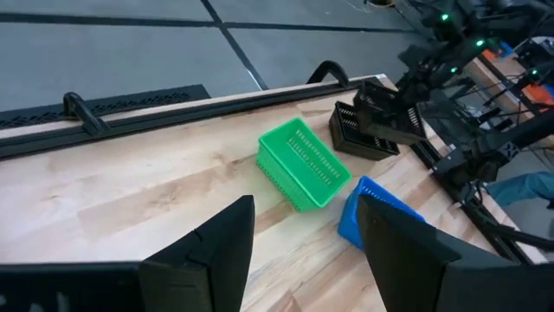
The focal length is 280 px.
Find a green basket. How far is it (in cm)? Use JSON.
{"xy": [306, 172], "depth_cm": 55.0}
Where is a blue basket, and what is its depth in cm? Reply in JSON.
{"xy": [368, 187], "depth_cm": 53.2}
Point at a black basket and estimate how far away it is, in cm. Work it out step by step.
Pixel: (352, 142)
Edges: (331, 117), (380, 159)
Apparent size = √((380 − 331)² + (159 − 117)²) = 65 px
Real size ≈ 15.0 cm
Distance = focal length × real size ÷ apparent size = 280 × 15.0 ÷ 65 = 64.6 cm
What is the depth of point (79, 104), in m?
0.396
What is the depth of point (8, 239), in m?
0.301
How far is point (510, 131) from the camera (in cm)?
64.3
